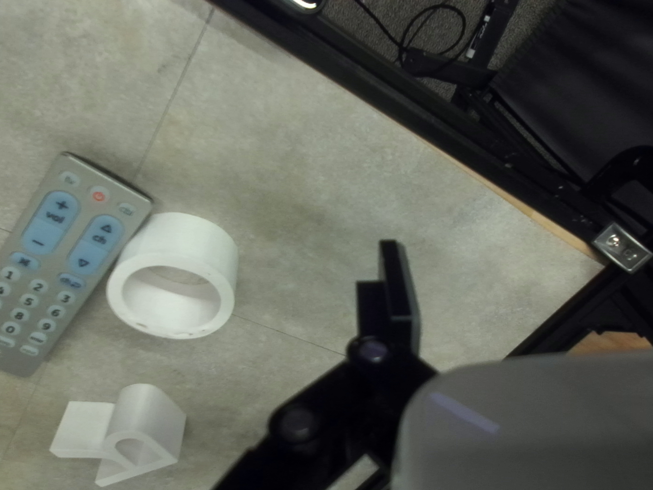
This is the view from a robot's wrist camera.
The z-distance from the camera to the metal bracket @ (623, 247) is 30.7 centimetres.
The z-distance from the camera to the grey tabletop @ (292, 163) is 27.0 centimetres.
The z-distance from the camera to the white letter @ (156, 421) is 35.1 centimetres.
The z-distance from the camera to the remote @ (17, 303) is 28.3 centimetres.
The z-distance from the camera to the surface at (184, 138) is 25.8 centimetres.
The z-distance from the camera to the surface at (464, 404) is 7.4 centimetres.
